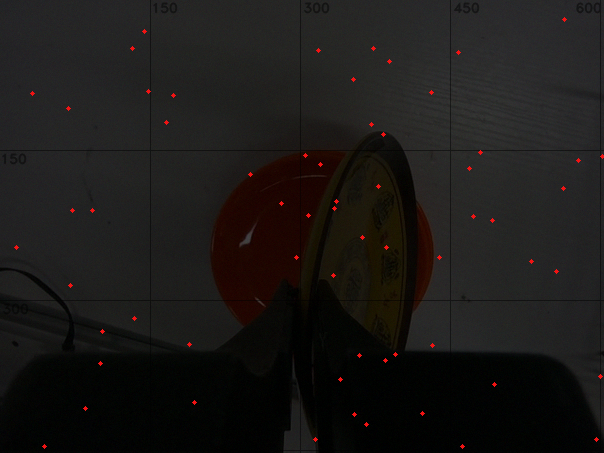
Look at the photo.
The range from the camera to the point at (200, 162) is 263 mm.
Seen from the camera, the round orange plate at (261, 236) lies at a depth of 266 mm.
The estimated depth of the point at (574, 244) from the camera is 249 mm.
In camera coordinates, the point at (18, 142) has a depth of 277 mm.
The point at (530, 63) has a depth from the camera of 218 mm.
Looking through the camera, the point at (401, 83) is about 231 mm away.
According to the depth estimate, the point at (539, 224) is 248 mm from the camera.
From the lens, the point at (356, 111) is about 239 mm away.
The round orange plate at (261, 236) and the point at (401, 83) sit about 138 mm from each other.
